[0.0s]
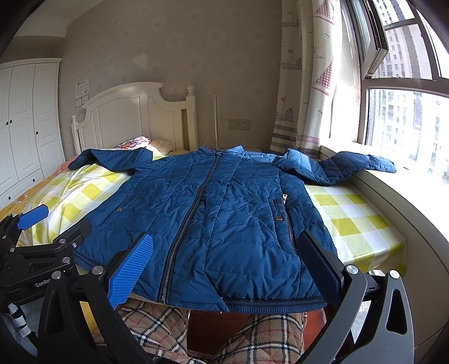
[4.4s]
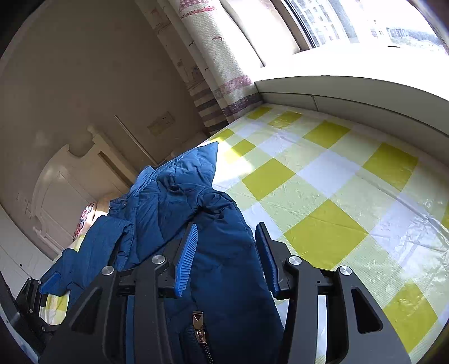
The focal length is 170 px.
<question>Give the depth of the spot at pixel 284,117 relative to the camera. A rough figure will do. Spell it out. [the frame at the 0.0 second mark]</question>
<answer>one hundred four centimetres</answer>
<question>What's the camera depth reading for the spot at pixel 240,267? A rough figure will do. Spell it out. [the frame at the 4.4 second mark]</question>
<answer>twelve centimetres</answer>
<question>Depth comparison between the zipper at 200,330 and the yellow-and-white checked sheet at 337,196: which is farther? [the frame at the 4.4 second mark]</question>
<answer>the yellow-and-white checked sheet</answer>
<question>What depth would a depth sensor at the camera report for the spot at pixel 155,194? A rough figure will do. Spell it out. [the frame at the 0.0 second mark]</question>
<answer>forty centimetres</answer>
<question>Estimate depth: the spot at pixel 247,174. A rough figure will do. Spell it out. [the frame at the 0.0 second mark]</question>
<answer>forty-nine centimetres</answer>
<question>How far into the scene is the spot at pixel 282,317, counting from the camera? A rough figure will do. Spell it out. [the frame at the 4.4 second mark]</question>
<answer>nine centimetres</answer>
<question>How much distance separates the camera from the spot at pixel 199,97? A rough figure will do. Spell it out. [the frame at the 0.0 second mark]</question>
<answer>one hundred twenty-nine centimetres</answer>
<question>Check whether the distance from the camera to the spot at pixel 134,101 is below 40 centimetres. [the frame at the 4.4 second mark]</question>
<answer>no</answer>
